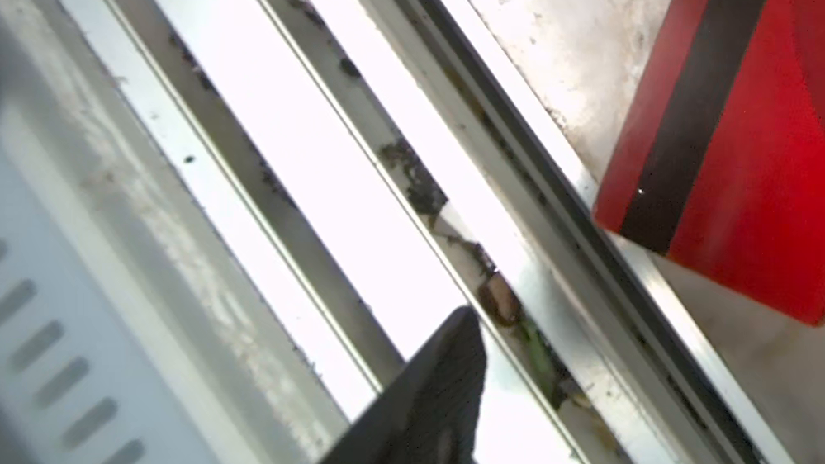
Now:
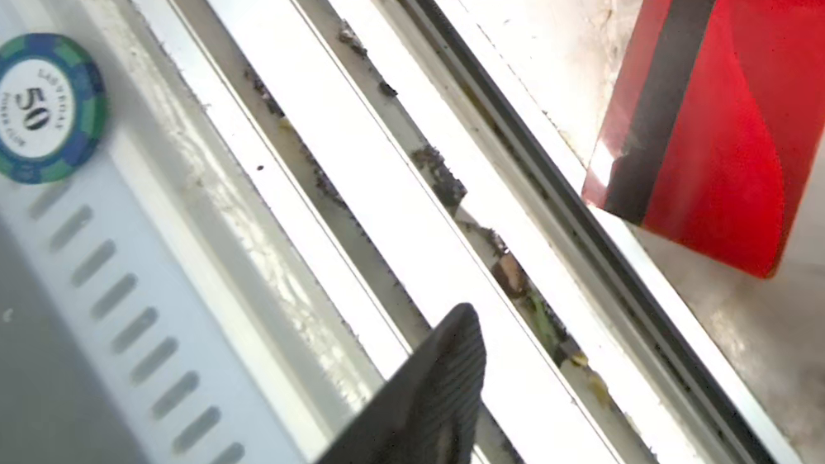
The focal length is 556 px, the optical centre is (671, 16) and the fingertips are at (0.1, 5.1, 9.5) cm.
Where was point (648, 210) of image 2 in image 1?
[675, 236]
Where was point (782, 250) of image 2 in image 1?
out of view
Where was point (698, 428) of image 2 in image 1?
out of view
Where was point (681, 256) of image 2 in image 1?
[713, 293]
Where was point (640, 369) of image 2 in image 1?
[653, 415]
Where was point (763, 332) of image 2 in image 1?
[807, 387]
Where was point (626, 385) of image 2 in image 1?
[636, 432]
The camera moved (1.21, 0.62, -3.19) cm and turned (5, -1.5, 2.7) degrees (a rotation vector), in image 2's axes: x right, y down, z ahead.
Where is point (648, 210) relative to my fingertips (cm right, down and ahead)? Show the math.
Same point in image 1: (675, 236)
Lens distortion: small
Without the rotation = (675, 236) rotated by (-5, 1.5, -2.7) degrees = (702, 294)
Disparity in y = 294 − 210 = 84 px
Pixels from centre = 294 − 16 = 278 px
Depth = (focal length × move down − pixels from centre × move ahead) ÷ disparity = (556 × 0.62 − 278 × (-3.19)) ÷ 84 = (344.72 − (-886.82)) ÷ 84 = 1231.54 ÷ 84 = 14.7 cm
Right of the camera ≈ -0.6 cm
Down from the camera ≈ 4.8 cm
From the fingertips = (right, down, depth) − fingertips = (-0.6, 4.8, 14.7) − (0.1, 5.1, 9.5) = (-0.7, -0.3, 5.2) cm
If I closed now, would that point be between the fingertips? no
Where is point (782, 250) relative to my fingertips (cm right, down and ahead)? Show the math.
Same point in image 1: out of view, so can't triangulate
Estimated depth ≈ 14.1 cm
Right of the camera ≈ 2.8 cm
Down from the camera ≈ 5.6 cm
From the fingertips = (right, down, depth) − fingertips = (2.8, 5.6, 14.1) − (0.1, 5.1, 9.5) = (2.7, 0.5, 4.6) cm
If I closed now, would that point be between the fingertips? no
